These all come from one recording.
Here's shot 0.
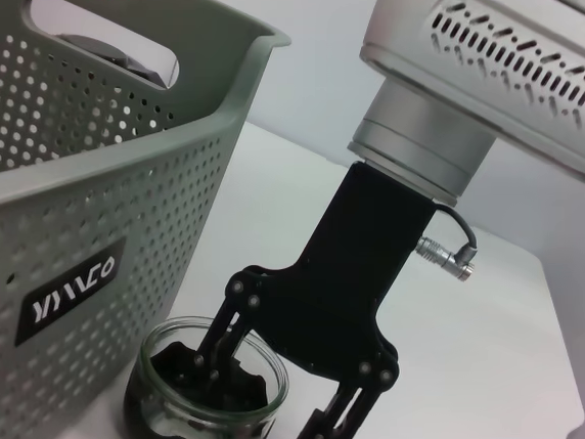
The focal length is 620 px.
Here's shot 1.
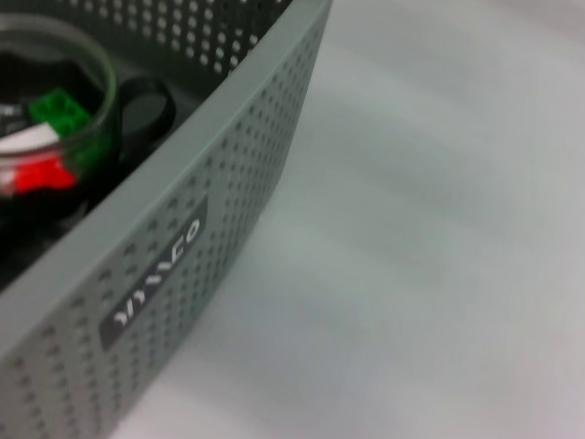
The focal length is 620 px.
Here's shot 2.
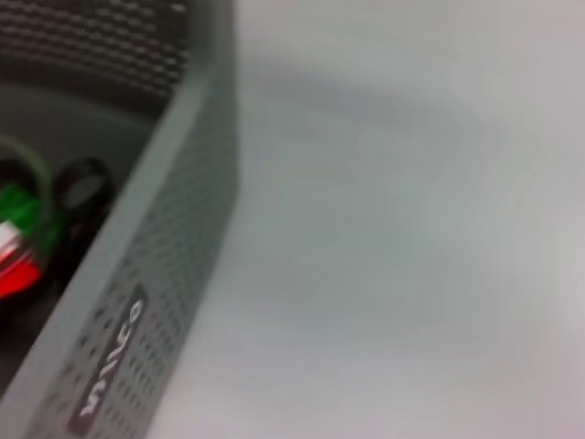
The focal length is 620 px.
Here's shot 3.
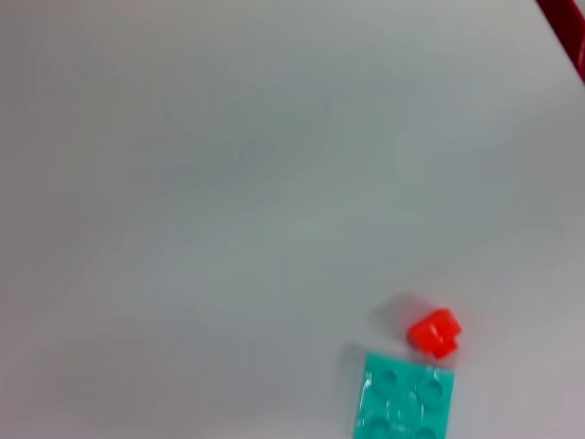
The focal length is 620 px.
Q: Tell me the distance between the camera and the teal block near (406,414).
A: About 8.5 inches
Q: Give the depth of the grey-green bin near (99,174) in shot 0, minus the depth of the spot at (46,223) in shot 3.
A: -2.3 inches
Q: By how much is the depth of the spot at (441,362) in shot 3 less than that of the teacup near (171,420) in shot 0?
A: 2.1 inches
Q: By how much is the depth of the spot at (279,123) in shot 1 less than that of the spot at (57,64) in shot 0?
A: 5.1 inches
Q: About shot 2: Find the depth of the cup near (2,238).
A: About 11.1 inches
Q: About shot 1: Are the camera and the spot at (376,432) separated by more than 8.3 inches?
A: Yes
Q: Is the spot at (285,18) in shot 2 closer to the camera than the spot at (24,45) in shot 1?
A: No
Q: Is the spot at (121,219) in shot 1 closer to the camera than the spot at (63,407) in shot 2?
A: Yes
